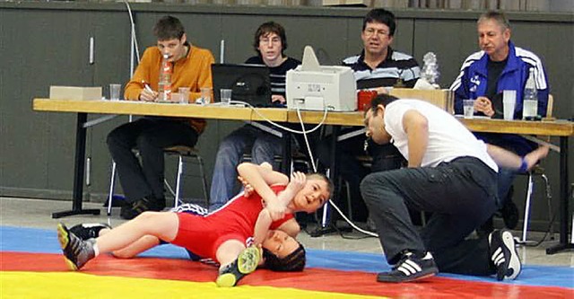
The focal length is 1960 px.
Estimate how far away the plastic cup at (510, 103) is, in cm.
1201.6
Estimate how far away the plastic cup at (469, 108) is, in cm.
1204.8
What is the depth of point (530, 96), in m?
12.054
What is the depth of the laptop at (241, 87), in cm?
1301.3
